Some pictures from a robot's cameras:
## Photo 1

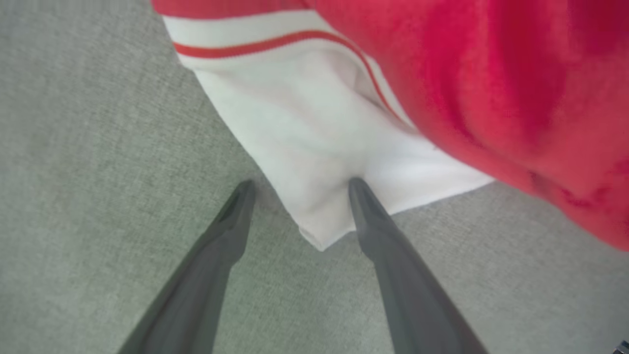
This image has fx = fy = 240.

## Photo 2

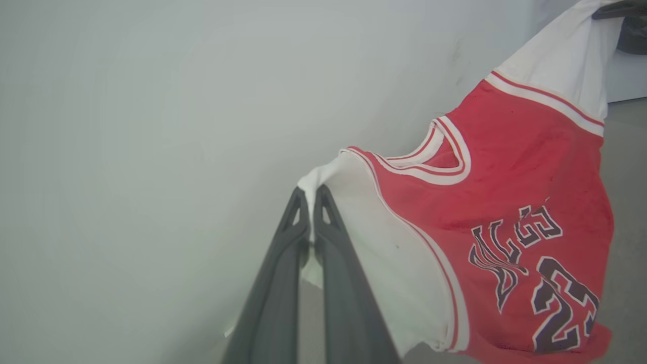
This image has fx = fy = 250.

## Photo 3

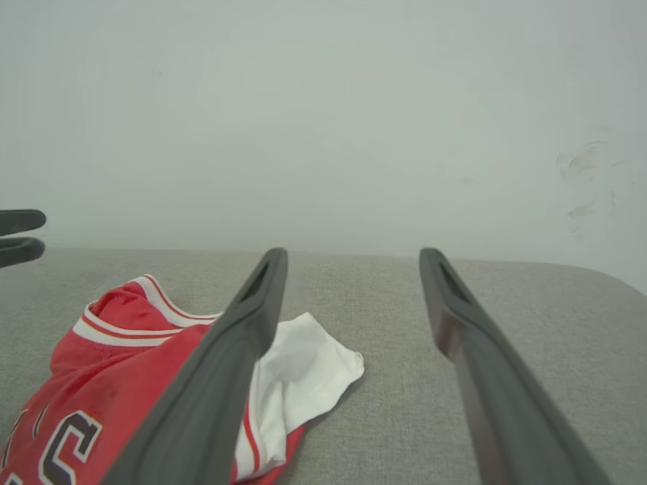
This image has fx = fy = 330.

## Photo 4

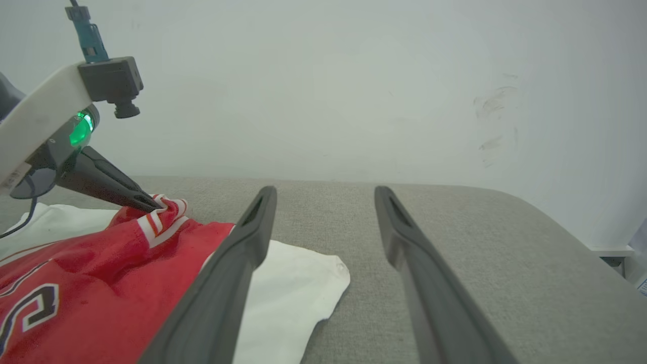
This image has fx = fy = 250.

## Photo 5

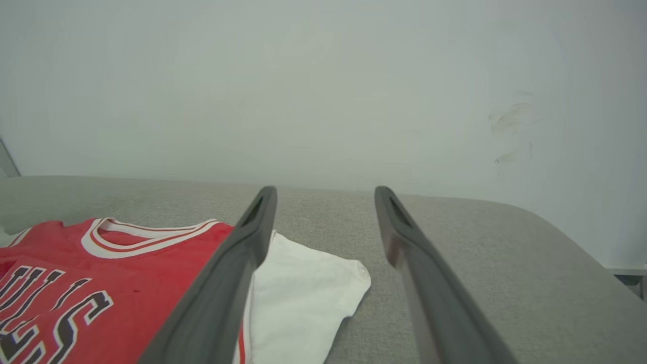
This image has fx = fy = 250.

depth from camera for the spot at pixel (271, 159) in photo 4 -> 585 mm
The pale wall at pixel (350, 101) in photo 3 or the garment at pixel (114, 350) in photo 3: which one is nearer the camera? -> The garment
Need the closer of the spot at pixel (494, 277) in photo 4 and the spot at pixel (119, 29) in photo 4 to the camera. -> The spot at pixel (494, 277) in photo 4
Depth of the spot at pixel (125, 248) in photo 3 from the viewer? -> 741 mm
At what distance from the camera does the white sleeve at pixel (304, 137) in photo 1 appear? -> 87 mm
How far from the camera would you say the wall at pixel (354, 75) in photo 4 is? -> 496 mm
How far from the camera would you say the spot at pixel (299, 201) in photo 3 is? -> 630 mm
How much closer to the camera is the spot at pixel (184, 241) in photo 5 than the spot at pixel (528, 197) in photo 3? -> 279 mm
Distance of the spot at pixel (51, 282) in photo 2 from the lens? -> 365 mm
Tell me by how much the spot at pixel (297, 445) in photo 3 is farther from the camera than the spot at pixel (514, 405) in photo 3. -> 157 mm
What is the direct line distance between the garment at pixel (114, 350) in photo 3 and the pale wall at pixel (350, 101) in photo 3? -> 474 mm
